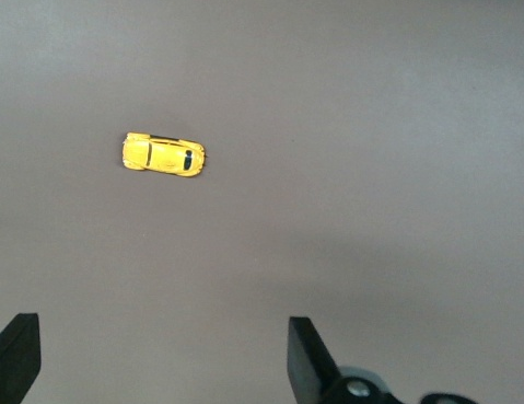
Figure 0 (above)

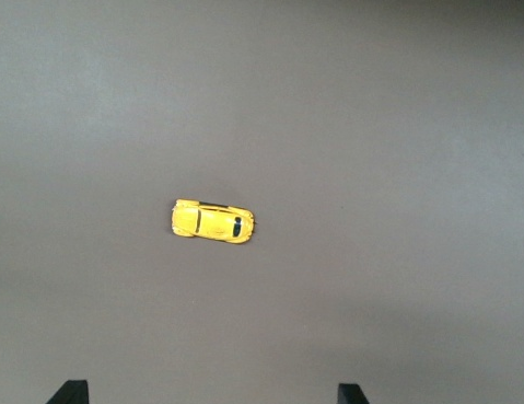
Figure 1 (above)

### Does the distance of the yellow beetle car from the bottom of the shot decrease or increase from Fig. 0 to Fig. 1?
Decrease

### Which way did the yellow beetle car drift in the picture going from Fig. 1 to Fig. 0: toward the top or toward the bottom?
Toward the top

